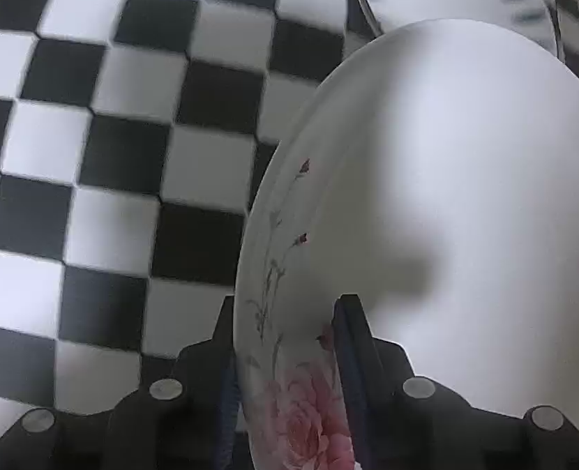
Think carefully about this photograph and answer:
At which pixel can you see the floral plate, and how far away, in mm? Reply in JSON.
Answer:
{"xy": [454, 211], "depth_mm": 170}

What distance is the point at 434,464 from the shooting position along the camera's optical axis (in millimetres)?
62

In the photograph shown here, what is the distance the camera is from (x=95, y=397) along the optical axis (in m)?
0.219

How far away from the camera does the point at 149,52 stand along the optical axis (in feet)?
0.763

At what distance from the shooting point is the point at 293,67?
0.856ft

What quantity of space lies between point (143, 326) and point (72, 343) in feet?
0.144

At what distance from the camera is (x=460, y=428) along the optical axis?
69 mm

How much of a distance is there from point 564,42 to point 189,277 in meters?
0.441

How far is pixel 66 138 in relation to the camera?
21.8 centimetres

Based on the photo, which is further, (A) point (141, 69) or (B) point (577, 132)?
(A) point (141, 69)

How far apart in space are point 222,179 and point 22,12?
172mm

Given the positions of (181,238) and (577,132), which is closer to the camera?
(577,132)

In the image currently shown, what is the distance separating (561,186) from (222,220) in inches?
7.37

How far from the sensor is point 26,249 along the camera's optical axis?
0.688ft

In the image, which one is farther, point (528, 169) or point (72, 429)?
point (528, 169)

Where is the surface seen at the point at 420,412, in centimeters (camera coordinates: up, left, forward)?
(-3.5, -2.5, 7.5)

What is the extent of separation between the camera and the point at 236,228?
0.247 meters

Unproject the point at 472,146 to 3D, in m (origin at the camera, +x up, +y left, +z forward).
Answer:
(0.036, -0.078, 0.166)
